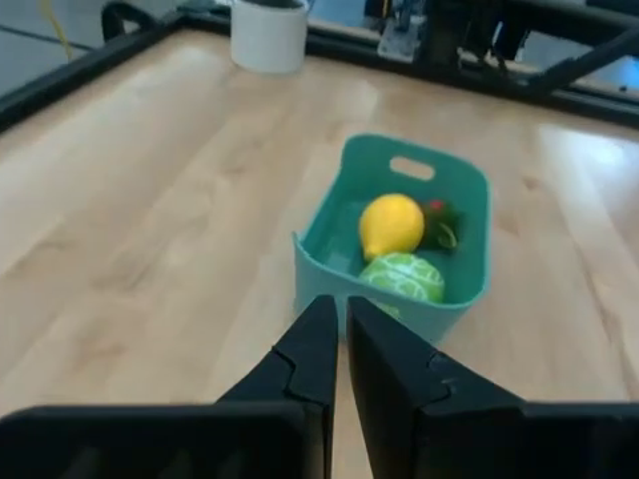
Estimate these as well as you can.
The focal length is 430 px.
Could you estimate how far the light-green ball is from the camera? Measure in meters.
0.238 m
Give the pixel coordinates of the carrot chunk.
not found
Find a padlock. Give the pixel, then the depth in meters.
can't see any padlock
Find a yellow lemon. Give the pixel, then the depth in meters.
392,225, 0.281 m
